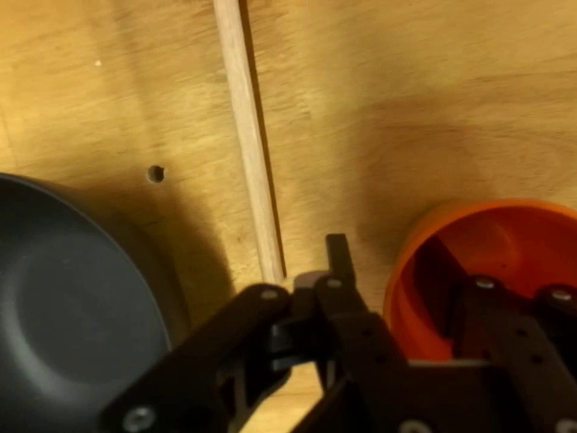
**The bowl at pixel (x=76, y=312) is less than 7.3 inches from camera, true?
a) No
b) Yes**
a)

**Could you estimate how far point (x=115, y=322) is from the camera?
a) 7.0 inches
b) 10.4 inches
c) 4.7 inches**
b)

**Distance of point (x=410, y=393) from the lens?
a) 3.0 inches
b) 1.2 inches
c) 1.9 inches**
a)

**What distance is there between point (x=412, y=297) and the bowl at pixel (x=76, y=312)?
a) 3.7 inches
b) 7.7 inches**
b)

**Along the viewing direction, how far away is point (x=89, y=350)?
a) 10.6 inches
b) 26.1 inches
c) 16.6 inches
d) 6.8 inches**
a)

